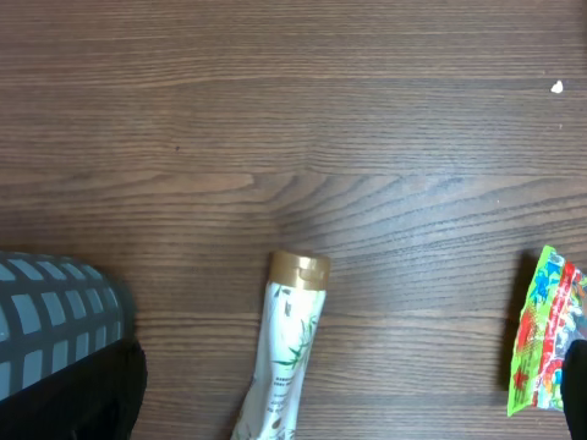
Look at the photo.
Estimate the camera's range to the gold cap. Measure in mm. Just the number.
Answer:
303
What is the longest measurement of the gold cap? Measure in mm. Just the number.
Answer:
46
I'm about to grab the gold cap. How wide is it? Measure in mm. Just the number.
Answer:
27
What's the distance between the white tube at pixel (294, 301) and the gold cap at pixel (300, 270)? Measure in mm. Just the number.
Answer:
23
